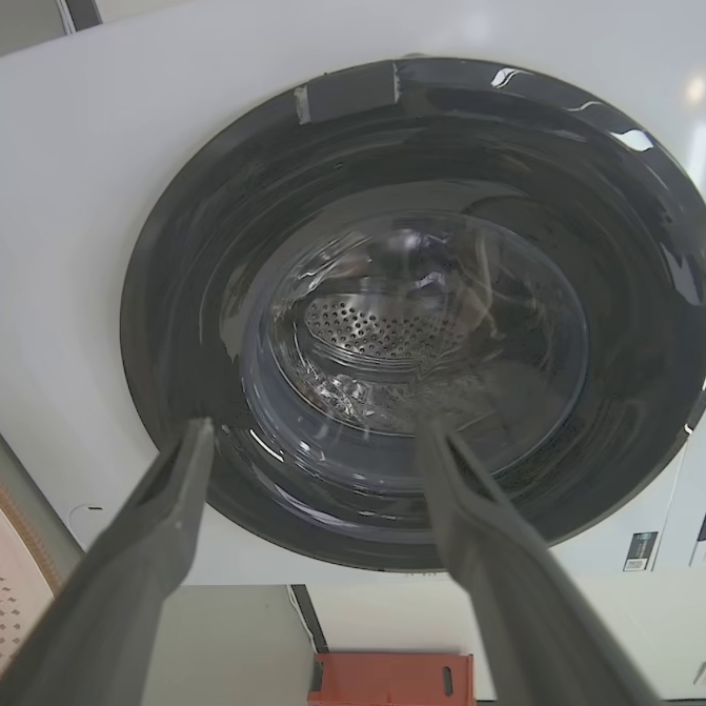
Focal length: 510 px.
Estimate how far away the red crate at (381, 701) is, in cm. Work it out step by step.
True size ≈ 46.7 cm
Endpoints: (309, 701), (473, 701)
Apparent size = 473 - 309 = 164 px
Distance from the camera = focal length × true size / apparent size = 510 × 46.7 / 164 = 145.2 cm
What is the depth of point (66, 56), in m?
0.343
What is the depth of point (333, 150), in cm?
33.0
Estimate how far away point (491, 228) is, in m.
0.380
